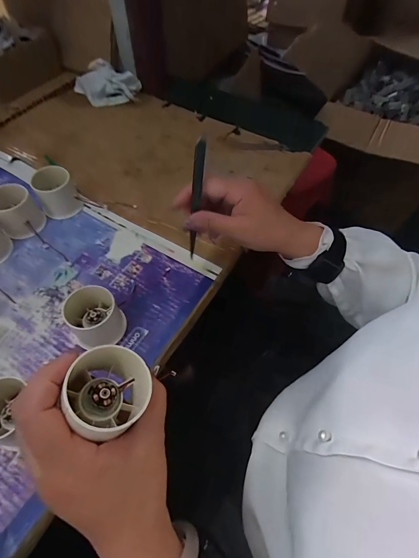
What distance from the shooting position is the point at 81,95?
1.979 feet

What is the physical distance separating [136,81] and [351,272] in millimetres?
565

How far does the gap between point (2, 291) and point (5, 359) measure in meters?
0.088

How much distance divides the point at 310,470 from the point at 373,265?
21.6 cm

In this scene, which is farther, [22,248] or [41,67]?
[41,67]

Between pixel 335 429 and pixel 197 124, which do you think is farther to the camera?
pixel 197 124

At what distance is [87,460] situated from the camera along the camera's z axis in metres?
0.169

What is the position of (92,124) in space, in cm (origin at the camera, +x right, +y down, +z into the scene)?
(-21.3, -28.3, 54.0)

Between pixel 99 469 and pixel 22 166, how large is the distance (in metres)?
0.482

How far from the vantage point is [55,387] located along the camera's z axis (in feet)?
0.554

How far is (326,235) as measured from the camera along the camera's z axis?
1.011 feet

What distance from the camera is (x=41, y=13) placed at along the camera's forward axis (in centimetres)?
57.8

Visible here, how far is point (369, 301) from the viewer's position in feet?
1.138

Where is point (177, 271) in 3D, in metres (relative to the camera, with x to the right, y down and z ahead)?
(-0.041, -0.010, 0.382)

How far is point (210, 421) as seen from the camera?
373 mm

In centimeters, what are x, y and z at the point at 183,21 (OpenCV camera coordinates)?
(-6.9, -67.5, 77.4)

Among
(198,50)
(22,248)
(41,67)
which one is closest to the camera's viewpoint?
(22,248)

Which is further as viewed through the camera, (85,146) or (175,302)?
(85,146)

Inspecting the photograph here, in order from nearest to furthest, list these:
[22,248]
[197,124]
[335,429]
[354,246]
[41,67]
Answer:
[335,429] < [354,246] < [22,248] < [197,124] < [41,67]

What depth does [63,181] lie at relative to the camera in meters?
0.407

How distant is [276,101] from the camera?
42.86 inches

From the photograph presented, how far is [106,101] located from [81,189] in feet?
0.821

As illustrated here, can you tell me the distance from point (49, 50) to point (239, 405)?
2.599 feet
